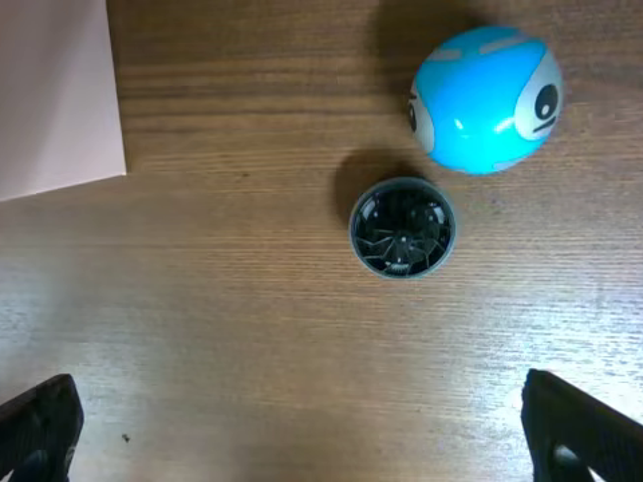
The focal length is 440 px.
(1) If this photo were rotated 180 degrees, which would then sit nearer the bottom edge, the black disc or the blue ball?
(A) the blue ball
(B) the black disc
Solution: A
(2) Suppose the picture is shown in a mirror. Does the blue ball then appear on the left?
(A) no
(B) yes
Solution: B
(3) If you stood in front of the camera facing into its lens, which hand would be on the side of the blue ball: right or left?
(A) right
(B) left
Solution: B
